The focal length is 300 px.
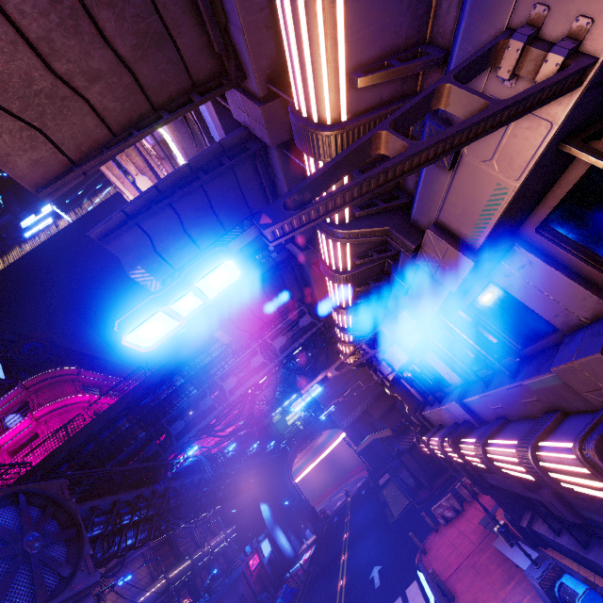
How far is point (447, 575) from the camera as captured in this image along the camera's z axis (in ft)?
42.2

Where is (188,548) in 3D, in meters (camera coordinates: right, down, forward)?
(-14.27, 31.35, 38.22)

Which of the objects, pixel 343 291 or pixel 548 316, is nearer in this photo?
pixel 548 316

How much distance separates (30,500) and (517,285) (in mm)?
16962

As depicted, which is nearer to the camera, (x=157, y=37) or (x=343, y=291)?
(x=157, y=37)

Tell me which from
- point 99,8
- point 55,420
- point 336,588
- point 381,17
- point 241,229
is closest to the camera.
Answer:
point 241,229

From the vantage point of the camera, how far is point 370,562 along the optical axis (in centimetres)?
2094

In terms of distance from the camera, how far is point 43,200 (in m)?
5.28

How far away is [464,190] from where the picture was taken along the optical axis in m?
3.31

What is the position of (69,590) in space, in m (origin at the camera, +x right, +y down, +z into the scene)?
(-7.75, 9.63, 10.05)

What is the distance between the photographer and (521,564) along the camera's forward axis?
9039mm

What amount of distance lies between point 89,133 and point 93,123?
178mm

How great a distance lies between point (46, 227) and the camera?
7688cm

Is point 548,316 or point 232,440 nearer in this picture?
point 548,316

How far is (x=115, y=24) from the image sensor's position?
14.4 feet

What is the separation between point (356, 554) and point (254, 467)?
19.4 metres

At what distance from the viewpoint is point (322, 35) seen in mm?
2447

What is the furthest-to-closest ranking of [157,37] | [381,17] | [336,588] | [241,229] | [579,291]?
[336,588]
[157,37]
[579,291]
[381,17]
[241,229]

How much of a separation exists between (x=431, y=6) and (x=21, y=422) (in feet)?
166

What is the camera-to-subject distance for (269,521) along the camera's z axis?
44.2 m

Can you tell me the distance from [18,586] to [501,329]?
15538 mm

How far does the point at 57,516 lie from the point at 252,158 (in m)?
15.3

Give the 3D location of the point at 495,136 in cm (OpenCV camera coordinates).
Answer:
(171, -146, 266)
